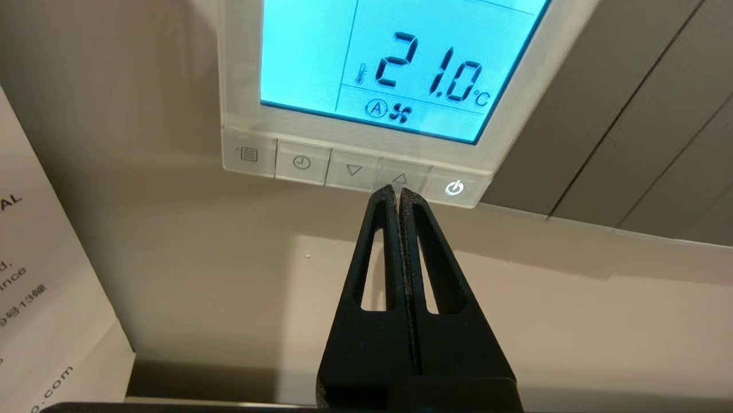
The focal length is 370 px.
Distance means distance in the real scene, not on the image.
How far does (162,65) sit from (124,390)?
0.195m

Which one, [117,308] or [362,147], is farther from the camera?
[117,308]

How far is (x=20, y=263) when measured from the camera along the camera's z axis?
0.124 metres

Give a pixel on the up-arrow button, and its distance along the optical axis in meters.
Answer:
(400, 179), 0.120 meters

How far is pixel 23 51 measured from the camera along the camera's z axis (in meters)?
0.104

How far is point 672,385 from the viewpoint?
302mm

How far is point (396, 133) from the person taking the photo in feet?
0.358

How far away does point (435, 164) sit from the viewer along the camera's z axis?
0.117 m

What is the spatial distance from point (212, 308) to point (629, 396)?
0.346 m

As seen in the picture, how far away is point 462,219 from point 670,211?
2.95 inches

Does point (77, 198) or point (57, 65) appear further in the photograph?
point (77, 198)

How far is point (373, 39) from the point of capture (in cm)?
9.1

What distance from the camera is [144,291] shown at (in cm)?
18.7

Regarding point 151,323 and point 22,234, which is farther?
point 151,323

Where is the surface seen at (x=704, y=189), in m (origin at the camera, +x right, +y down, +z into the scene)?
(0.118, -0.008, 0.130)

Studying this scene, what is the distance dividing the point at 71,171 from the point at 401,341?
13.5 cm

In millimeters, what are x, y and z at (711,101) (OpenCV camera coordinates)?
(101, -32, 108)

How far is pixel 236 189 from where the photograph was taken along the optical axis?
5.61 inches
